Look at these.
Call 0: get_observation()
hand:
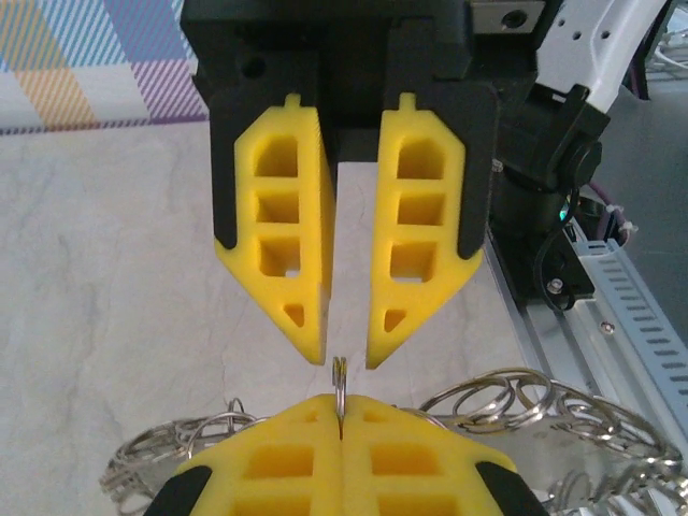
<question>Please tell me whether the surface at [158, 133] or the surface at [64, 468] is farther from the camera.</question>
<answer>surface at [158, 133]</answer>
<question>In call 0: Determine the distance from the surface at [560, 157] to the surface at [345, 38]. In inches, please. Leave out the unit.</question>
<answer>10.9</answer>
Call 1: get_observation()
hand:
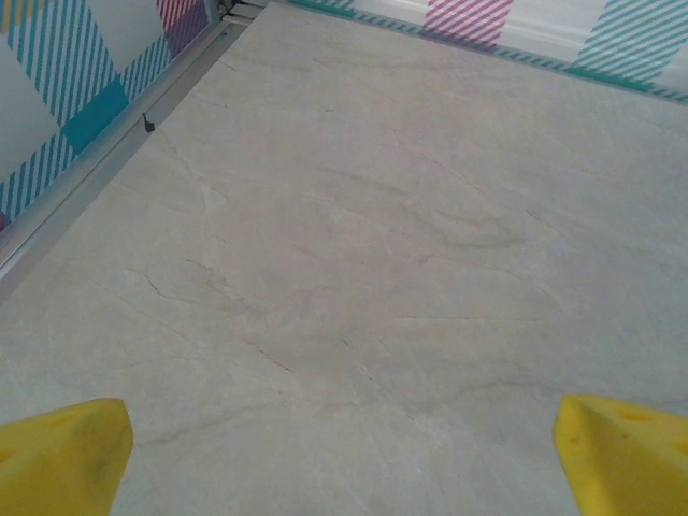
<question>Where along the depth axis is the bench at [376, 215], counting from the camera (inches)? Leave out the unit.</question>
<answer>13.1</answer>
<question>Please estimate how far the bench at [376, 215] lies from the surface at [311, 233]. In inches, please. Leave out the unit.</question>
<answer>2.1</answer>
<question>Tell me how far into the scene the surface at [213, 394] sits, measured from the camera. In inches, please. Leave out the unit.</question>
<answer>10.0</answer>
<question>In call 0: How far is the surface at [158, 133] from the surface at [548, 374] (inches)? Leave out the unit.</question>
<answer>22.9</answer>
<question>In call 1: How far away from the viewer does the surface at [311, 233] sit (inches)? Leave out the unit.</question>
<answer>12.6</answer>
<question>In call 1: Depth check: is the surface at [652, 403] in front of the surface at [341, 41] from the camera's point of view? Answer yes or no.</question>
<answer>yes</answer>
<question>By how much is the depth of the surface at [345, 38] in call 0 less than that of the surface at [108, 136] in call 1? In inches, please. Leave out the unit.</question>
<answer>11.5</answer>
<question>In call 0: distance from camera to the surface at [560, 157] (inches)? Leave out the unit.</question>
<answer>12.5</answer>
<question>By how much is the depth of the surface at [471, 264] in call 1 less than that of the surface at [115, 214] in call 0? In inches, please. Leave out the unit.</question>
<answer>7.0</answer>
